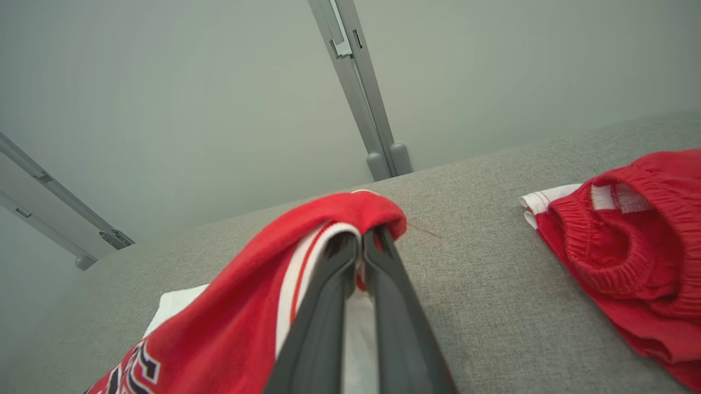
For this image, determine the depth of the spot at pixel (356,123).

0.585 m.

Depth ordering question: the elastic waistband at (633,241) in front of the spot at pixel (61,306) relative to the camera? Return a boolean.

True

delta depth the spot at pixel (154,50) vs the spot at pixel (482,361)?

0.339 m.

